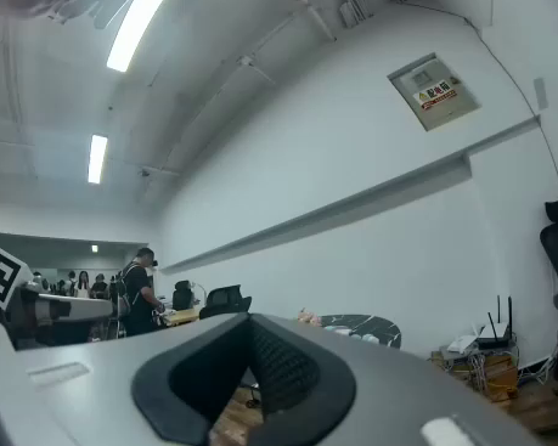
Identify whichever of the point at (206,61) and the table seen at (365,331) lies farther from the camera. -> The point at (206,61).
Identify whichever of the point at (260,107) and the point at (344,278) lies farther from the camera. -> The point at (260,107).
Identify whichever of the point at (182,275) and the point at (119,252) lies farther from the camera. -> The point at (119,252).
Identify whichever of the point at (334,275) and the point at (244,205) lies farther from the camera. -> The point at (244,205).
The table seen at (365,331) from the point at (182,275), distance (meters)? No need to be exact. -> 3.2m.
